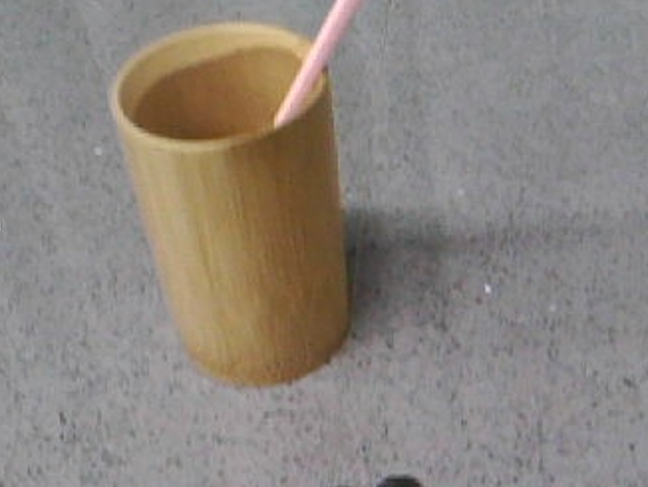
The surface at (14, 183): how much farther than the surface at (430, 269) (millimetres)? 75 mm.
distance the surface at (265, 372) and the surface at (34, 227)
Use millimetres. 173 mm.
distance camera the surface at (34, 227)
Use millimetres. 519 mm.
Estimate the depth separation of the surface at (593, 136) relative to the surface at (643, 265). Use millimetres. 81 mm.
